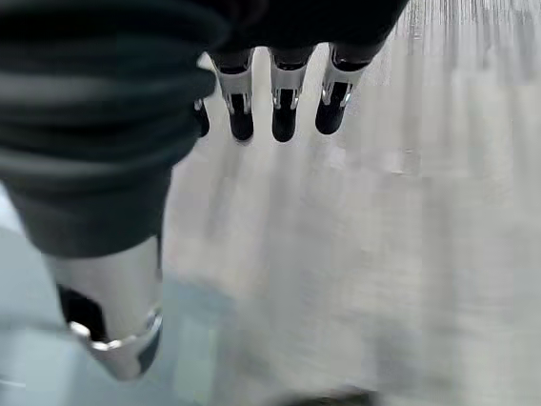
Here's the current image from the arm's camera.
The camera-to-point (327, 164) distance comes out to 57 cm.
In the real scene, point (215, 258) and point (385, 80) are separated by 48 cm, point to point.
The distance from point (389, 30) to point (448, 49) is 65 cm.
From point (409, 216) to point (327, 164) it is 17 cm.
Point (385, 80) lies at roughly 61 cm from the camera.
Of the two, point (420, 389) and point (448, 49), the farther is point (448, 49).
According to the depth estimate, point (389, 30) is 9 cm from the camera.
